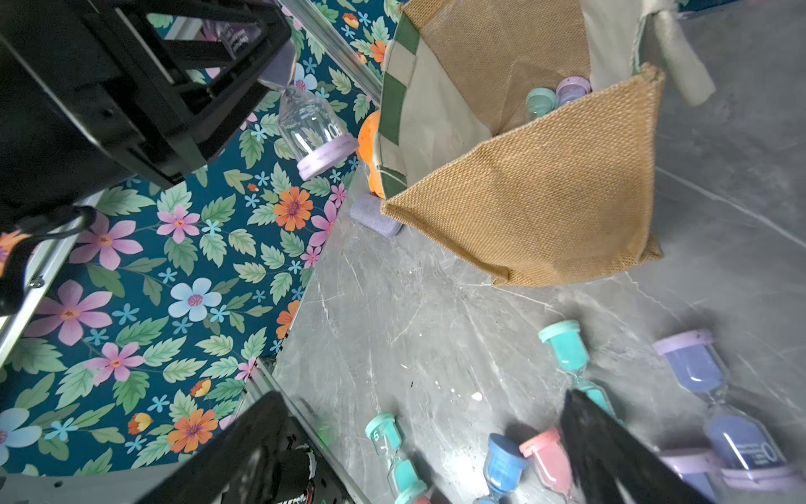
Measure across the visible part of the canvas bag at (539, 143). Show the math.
True span ≈ 20.4 cm
Edges: (375, 143), (653, 143)
Apparent span = 653 - 375 = 278 px
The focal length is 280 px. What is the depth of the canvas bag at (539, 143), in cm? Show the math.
Depth = focal length * true span / apparent span = 280 * 20.4 / 278 = 20.5 cm
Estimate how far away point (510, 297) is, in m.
0.378
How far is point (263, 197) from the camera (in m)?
0.651
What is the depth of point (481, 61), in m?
0.349
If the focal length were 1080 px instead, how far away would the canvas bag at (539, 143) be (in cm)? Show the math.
Depth = focal length * true span / apparent span = 1080 * 20.4 / 278 = 79.3 cm
